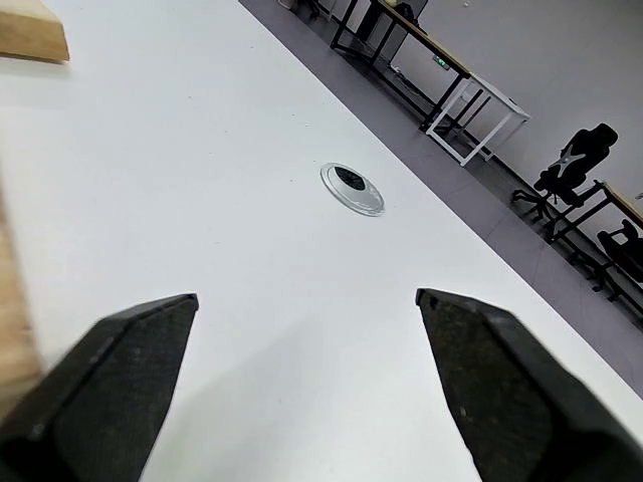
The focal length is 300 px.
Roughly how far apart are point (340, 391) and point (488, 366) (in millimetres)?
79

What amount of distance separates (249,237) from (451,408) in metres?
0.12

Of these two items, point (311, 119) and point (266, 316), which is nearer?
point (266, 316)

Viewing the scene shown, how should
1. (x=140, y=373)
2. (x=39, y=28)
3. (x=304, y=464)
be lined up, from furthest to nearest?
(x=39, y=28), (x=304, y=464), (x=140, y=373)

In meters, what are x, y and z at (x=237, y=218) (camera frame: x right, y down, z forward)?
(-0.044, -0.025, 0.165)

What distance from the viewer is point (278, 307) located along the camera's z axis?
14.3 cm

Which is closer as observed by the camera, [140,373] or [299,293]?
[140,373]

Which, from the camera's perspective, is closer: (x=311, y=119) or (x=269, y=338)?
(x=269, y=338)

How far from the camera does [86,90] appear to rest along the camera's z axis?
6.53 inches

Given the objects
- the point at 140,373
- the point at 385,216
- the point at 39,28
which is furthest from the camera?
the point at 385,216

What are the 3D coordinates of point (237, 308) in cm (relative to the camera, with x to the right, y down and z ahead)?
(-3.5, 1.9, 13.2)

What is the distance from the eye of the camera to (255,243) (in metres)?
0.16

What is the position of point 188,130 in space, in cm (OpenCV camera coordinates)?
(-7.9, -8.2, 18.7)

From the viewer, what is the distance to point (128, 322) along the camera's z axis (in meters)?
0.07

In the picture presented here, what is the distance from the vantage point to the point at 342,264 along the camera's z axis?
18.2 centimetres

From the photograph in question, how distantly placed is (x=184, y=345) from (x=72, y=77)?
0.582 ft

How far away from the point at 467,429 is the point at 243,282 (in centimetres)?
10.4

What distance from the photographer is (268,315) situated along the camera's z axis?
0.452 ft

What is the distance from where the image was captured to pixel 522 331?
64 millimetres

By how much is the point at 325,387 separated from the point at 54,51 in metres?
0.23

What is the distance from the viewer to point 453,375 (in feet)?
0.26

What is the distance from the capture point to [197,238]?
5.69 inches

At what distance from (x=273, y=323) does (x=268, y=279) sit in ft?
0.08
